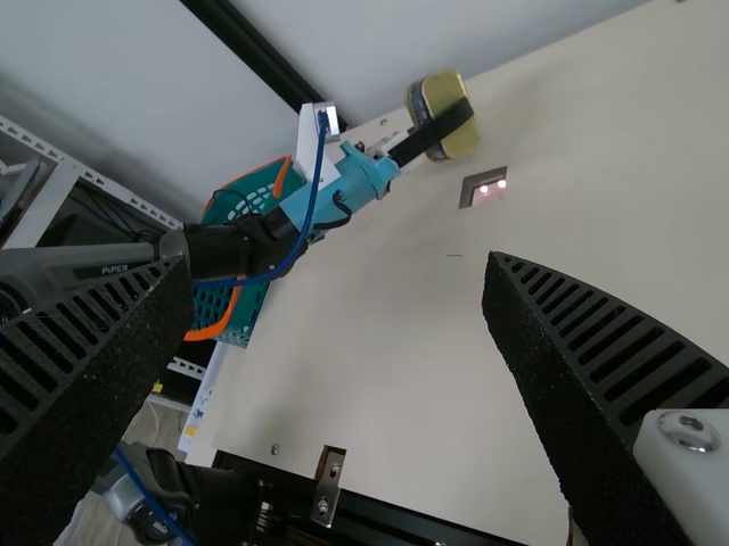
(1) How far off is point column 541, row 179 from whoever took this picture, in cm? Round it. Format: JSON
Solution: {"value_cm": 51}
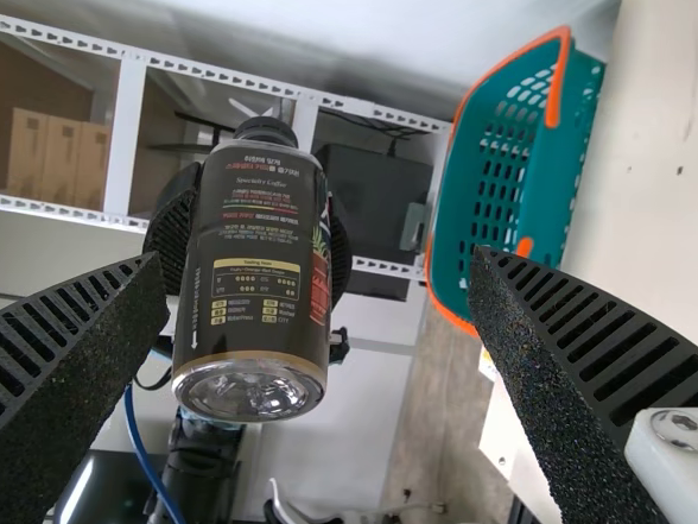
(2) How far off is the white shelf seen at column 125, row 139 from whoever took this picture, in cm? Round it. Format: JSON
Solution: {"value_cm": 104}
